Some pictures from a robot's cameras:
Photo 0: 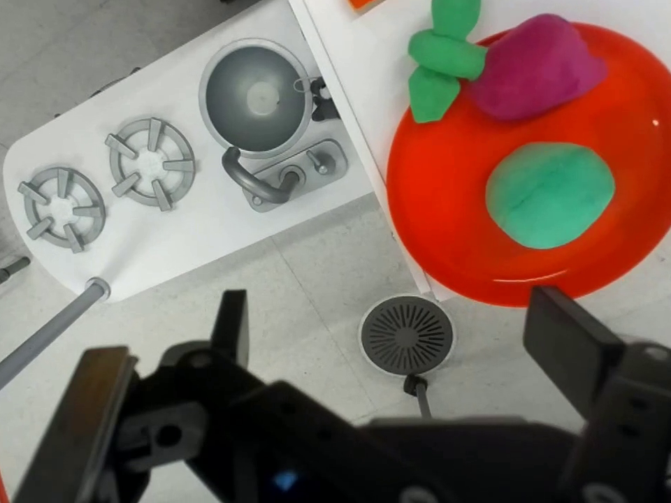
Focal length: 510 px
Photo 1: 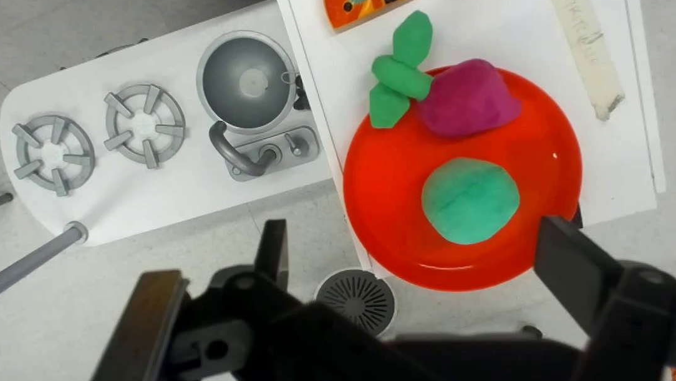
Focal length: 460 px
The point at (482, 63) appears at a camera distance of 12.6 in.
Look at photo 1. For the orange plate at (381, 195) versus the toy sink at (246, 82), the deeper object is the toy sink.
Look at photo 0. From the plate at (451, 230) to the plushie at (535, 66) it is 4.7 in.
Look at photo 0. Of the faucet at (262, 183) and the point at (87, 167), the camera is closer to the faucet at (262, 183).
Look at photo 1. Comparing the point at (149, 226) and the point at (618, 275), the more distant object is the point at (149, 226).
